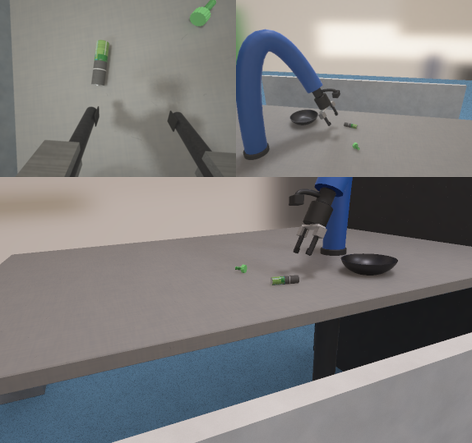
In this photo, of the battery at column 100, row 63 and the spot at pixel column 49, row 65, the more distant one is the spot at pixel column 49, row 65.
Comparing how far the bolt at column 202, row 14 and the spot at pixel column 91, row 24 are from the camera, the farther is the spot at pixel column 91, row 24.
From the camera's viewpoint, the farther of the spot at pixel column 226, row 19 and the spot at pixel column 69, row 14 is the spot at pixel column 69, row 14.
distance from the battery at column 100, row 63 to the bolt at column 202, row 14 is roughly 15.5 cm
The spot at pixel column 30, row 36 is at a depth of 22.0 cm.
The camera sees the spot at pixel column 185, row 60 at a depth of 17.3 cm.
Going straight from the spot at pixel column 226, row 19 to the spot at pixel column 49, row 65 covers 29.8 cm.
